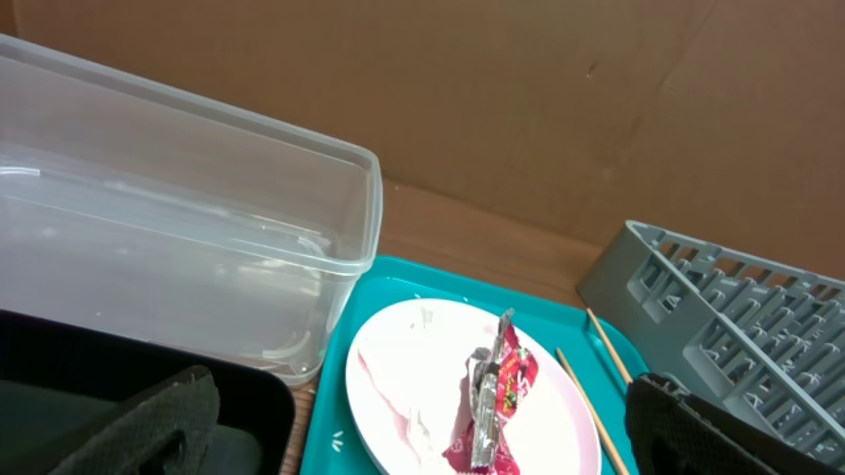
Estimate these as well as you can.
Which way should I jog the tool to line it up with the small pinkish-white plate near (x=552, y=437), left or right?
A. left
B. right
B.
